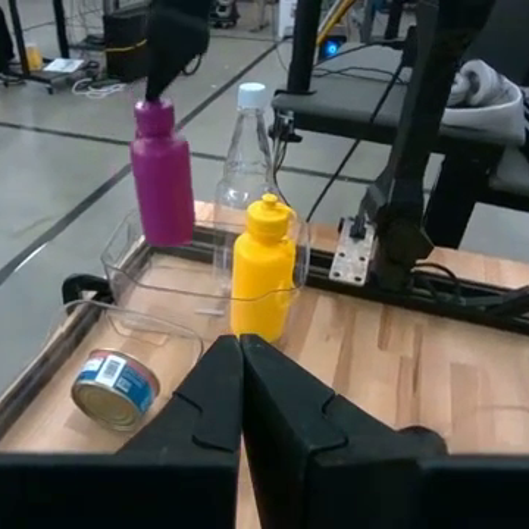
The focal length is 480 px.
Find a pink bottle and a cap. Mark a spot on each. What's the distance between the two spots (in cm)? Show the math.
Pink bottle: pixel (157, 147), depth ≈ 54.8 cm
Cap: pixel (269, 212), depth ≈ 51.9 cm
Offset across the image ≈ 14.6 cm
Depth offset = 54.8 − 51.9 = 2.9 cm
Distance = √(offset across the image² + depth offset²) = √(14.6² + 2.9²) = 14.9 cm
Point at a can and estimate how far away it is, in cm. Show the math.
Pixel: (115, 388)
Opposite edges: (80, 370), (147, 408)
Size in pixels = √((147 − 80)² + (408 − 370)²) = 77 px
Physical size ≈ 7.6 cm
Depth = focal length × physical size ÷ size in pixels = 480 × 7.6 ÷ 77 = 47.4 cm
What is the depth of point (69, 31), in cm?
519.1
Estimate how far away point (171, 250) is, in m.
0.777
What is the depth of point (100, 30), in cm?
529.7
